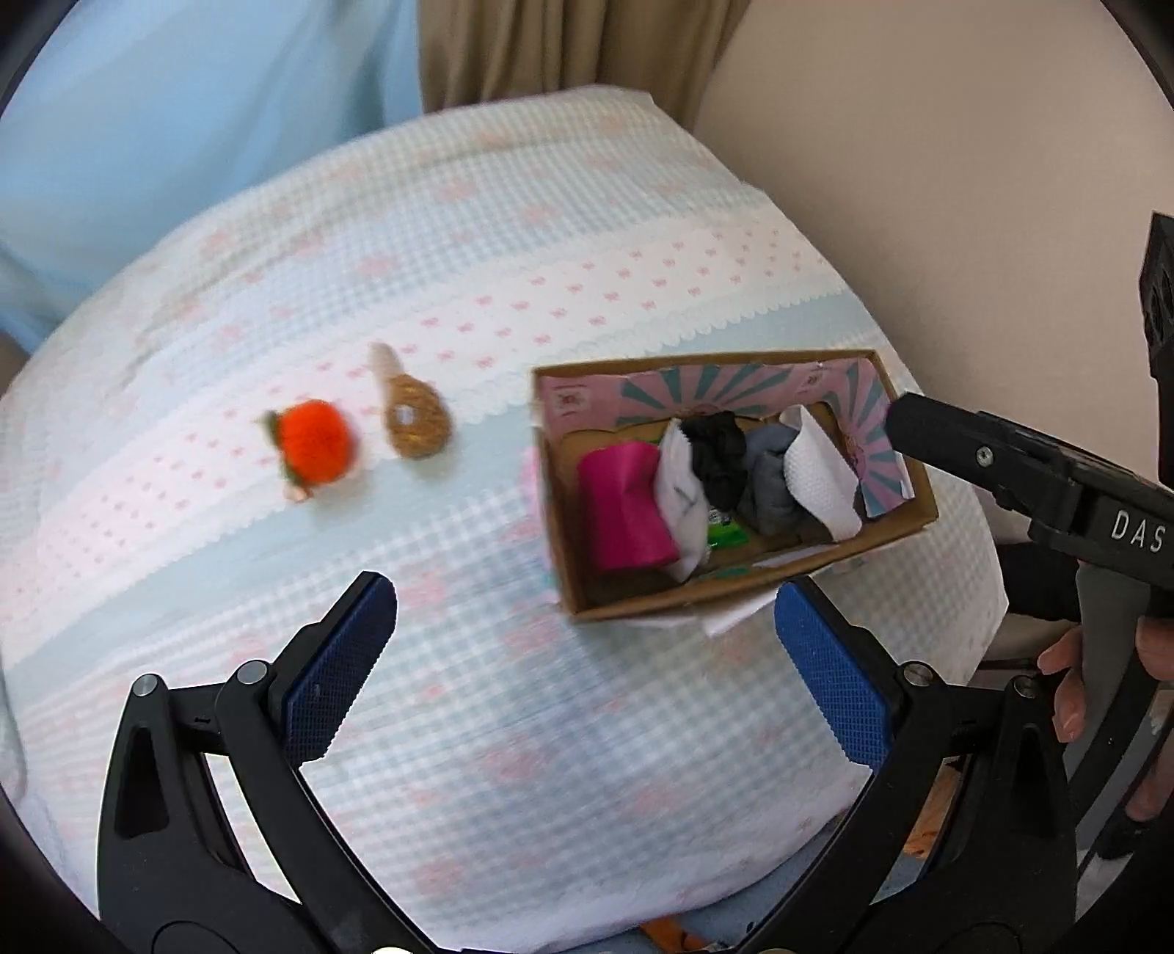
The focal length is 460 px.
Out of the magenta leather pouch located at <625, 534> and the cardboard box located at <588, 405>, the one further from the camera is the cardboard box.
The longest side of the magenta leather pouch located at <625, 534> is approximately 9 centimeters.
The straight-line distance between the orange pom-pom fruit located at <312, 435> and the cardboard box located at <588, 405> is 23 centimeters.
The distance from the brown knitted toy located at <417, 422> to the magenta leather pouch located at <625, 534> is 19 centimeters.
A gripper closing on the magenta leather pouch located at <625, 534> needs an opening of about 5 centimeters.
